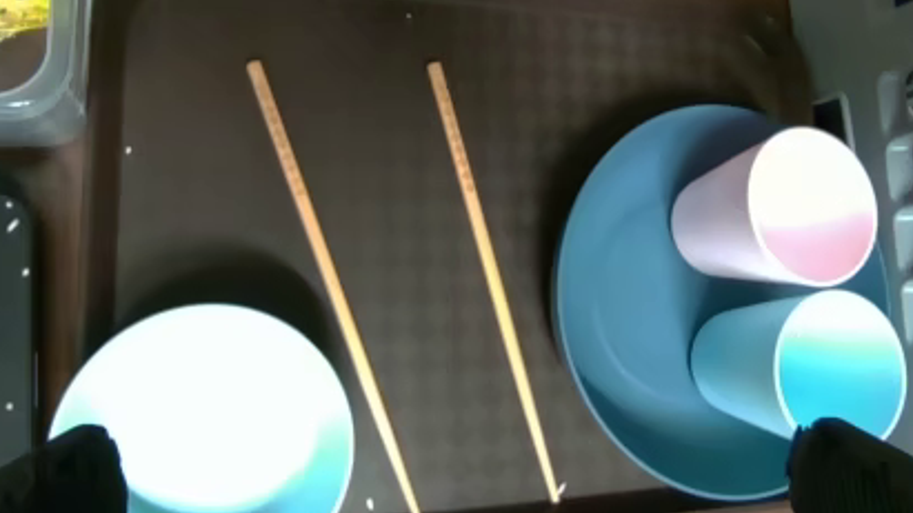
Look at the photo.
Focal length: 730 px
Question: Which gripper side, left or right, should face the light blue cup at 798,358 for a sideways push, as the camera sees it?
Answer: right

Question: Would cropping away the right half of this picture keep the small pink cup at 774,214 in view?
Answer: no

